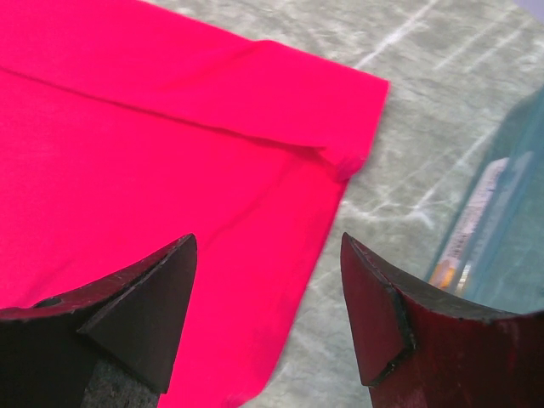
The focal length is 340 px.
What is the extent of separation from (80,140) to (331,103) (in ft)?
0.624

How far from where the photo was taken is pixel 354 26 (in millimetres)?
269

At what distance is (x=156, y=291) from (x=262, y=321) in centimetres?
16.6

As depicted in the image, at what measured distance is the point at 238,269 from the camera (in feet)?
0.832

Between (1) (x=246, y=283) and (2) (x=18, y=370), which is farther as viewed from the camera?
(1) (x=246, y=283)

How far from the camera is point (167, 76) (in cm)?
24.9

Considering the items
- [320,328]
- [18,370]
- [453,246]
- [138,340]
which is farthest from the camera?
[320,328]

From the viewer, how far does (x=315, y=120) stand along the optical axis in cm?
24.7

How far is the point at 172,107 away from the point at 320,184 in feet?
0.413

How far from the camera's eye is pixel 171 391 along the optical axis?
245 millimetres

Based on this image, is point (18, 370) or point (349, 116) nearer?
point (18, 370)

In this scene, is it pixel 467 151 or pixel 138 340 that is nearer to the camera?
pixel 138 340

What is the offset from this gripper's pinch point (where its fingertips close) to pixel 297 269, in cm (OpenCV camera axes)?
(1.9, 3.4, 10.9)

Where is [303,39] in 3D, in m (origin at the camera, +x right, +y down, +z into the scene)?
(0.019, -0.130, 0.266)

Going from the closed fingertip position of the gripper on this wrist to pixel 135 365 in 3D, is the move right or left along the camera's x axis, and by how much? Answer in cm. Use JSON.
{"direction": "left", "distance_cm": 3.2}

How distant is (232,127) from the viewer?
0.818ft

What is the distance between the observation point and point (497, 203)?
20.3 cm

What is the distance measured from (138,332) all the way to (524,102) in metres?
0.329

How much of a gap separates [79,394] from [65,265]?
8.42 inches

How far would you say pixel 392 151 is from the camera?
0.883ft

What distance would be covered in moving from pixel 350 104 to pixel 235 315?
0.591ft

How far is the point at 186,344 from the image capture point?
0.816 feet

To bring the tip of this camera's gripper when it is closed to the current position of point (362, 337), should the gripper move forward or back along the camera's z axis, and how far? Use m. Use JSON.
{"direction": "back", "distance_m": 0.040}

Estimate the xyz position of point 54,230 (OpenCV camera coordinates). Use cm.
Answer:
(-16.7, 2.1, 24.7)

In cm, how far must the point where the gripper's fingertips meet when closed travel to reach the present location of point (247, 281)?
11.4

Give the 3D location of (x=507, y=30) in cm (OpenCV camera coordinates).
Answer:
(19.1, -14.4, 27.7)

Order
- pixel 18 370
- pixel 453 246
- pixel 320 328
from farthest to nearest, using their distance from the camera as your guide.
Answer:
pixel 320 328, pixel 453 246, pixel 18 370
